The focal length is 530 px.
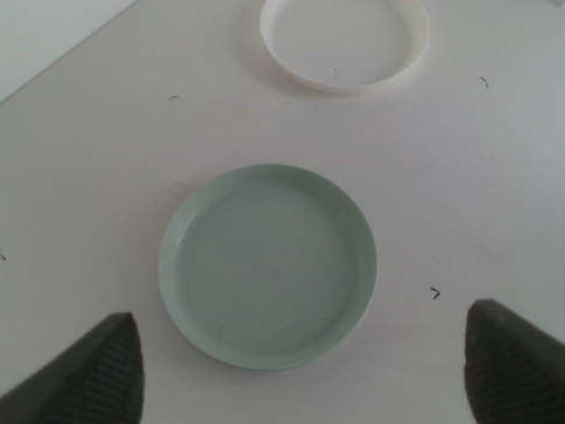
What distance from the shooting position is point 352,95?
1.938 ft

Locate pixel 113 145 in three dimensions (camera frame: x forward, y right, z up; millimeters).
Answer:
(566, -177, 70)

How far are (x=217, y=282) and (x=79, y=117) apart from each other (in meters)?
0.258

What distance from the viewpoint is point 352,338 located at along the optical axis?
447 millimetres

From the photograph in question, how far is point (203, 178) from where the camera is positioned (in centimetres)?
54.2

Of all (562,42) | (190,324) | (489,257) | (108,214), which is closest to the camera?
(190,324)

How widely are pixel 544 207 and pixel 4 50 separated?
1.795ft

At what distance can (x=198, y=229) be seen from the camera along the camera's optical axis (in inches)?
19.97

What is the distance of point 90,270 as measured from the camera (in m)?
0.491

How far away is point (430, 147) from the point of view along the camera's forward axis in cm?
54.8

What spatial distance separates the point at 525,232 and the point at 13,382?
0.464 metres

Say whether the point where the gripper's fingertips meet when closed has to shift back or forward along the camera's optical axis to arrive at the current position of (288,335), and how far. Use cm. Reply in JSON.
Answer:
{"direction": "forward", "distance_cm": 32.8}

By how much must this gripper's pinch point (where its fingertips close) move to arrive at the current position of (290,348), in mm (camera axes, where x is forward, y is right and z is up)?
(320, 0, -83)

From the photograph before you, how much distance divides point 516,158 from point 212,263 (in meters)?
0.321

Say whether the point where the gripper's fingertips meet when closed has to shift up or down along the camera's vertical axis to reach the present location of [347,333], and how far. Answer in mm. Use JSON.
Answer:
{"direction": "down", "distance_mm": 68}

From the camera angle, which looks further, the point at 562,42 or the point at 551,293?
the point at 562,42

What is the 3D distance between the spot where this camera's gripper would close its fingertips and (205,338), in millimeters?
335

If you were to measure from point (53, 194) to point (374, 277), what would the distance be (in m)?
0.325

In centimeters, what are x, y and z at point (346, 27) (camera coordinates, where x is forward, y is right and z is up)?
(64.5, 7.8, 22.3)

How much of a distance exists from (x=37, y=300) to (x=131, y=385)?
1.354ft

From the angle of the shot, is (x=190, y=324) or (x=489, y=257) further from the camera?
(x=489, y=257)

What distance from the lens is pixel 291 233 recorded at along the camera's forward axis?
19.67 inches

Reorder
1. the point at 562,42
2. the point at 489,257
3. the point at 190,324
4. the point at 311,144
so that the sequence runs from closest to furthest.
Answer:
1. the point at 190,324
2. the point at 489,257
3. the point at 311,144
4. the point at 562,42

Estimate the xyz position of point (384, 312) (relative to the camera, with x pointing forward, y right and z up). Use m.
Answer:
(0.458, 0.088, -0.087)

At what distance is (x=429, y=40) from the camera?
63.0 cm

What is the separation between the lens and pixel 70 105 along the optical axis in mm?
596

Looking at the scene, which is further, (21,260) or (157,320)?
(21,260)
